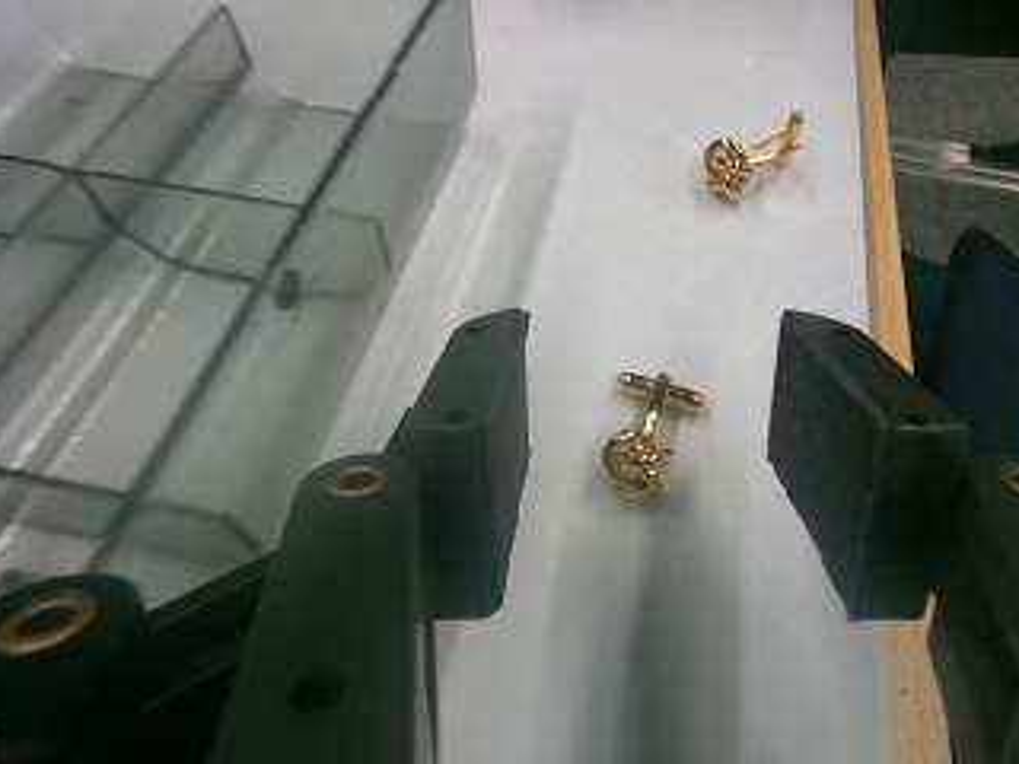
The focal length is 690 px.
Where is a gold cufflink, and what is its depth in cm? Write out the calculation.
Pixel: (733, 163)
Endpoints: (708, 177), (801, 143)
Size in pixels = sqrt((801 - 708)**2 + (177 - 143)**2) = 99 px
Real size ~ 2.5 cm
Distance from the camera = focal length * real size / size in pixels = 690 * 2.5 / 99 = 17.4 cm
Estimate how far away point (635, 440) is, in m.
0.124
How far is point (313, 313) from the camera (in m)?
0.112
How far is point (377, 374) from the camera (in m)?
0.139
